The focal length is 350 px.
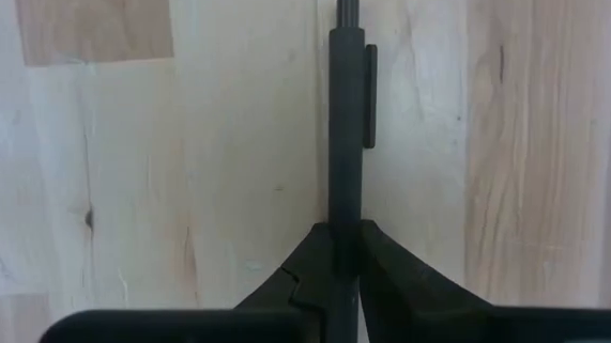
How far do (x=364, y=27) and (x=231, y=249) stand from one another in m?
0.07

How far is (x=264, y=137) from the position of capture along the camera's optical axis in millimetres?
90

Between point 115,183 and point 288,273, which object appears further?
point 115,183

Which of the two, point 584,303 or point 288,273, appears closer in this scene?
point 288,273

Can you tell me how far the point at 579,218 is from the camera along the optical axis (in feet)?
0.30

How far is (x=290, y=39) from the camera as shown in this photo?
0.08 metres

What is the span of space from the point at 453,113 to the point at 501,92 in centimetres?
1.3

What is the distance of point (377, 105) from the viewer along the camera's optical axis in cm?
8.7

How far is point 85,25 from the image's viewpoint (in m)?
0.09

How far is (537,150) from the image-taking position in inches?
3.49

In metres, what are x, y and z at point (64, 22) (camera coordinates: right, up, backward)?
(-0.061, 0.038, -0.088)

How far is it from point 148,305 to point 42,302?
0.108 feet

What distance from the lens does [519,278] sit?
0.10m

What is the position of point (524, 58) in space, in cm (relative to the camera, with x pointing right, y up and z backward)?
(5.4, 2.8, -8.5)

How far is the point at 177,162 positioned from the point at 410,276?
65 mm

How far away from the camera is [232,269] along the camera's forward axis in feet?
0.32

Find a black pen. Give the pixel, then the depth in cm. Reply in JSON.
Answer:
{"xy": [346, 124], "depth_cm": 8.7}
